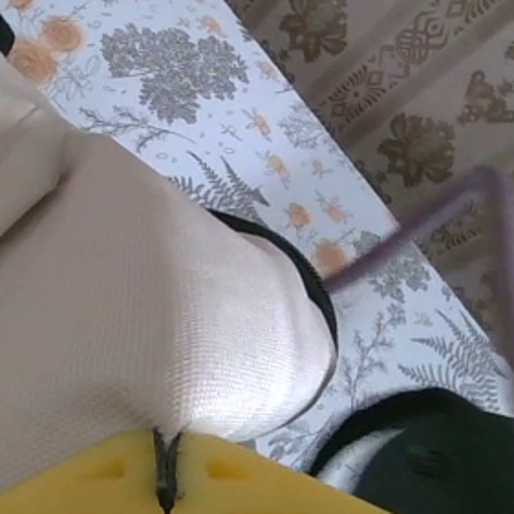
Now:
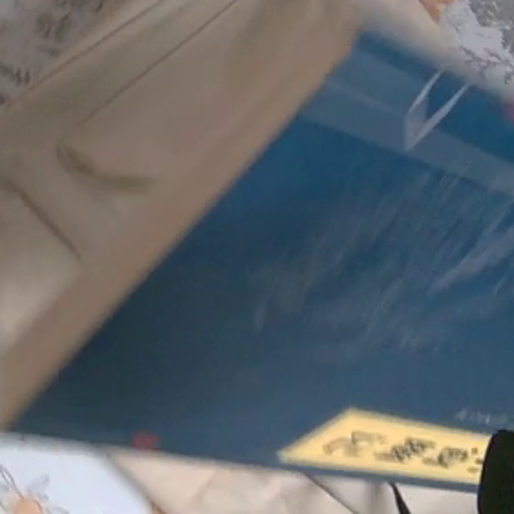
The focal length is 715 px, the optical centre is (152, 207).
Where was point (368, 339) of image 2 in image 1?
out of view
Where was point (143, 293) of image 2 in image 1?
out of view
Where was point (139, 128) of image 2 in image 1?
out of view
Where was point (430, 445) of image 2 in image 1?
out of view
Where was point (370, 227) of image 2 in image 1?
out of view
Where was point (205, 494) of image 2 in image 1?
out of view
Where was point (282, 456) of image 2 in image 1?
out of view
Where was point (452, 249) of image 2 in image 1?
out of view
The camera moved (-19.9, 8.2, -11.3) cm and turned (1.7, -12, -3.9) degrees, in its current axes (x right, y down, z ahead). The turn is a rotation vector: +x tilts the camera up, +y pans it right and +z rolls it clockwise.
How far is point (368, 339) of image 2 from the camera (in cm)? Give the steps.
In image 1: out of view, so can't triangulate
Depth by eye ≈ 14.7 cm
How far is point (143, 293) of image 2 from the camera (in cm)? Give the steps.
In image 1: out of view, so can't triangulate
Depth by eye ≈ 12.6 cm
